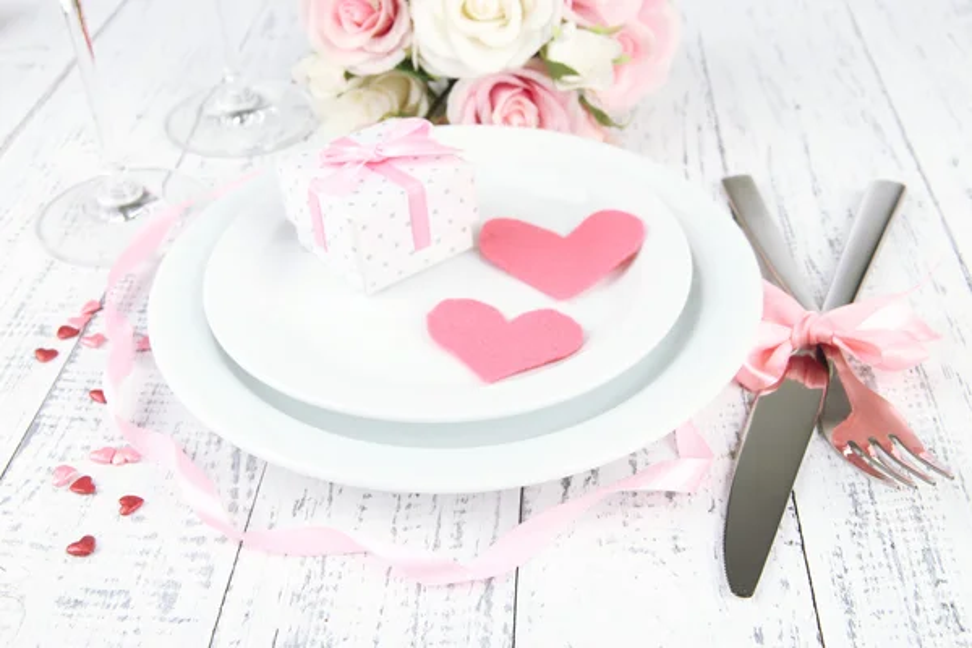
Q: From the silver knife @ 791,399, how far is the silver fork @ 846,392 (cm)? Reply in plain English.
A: Roughly 2.3 cm in a straight line.
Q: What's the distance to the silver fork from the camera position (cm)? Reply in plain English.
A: It's 70.2 cm away.
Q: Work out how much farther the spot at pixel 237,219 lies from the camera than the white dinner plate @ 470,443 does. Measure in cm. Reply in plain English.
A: About 11.7 cm further away.
